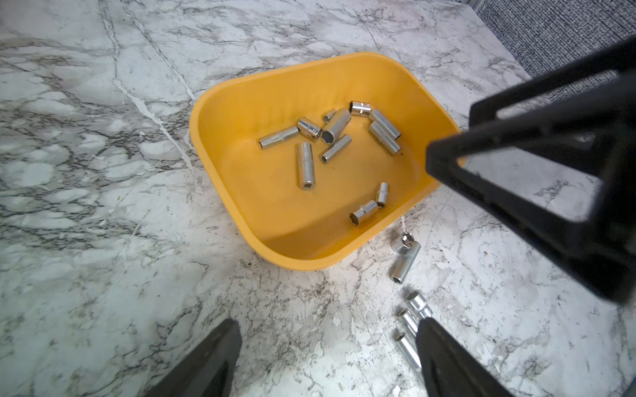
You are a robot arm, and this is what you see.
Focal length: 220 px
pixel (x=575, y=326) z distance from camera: 25 cm.
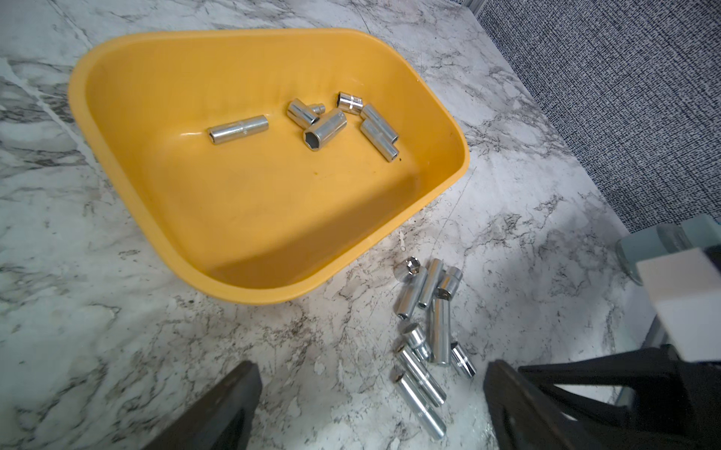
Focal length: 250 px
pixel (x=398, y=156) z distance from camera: 27 cm.
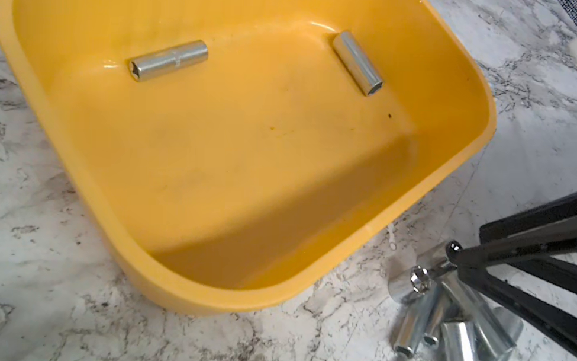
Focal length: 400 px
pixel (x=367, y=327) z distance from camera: 21 cm.
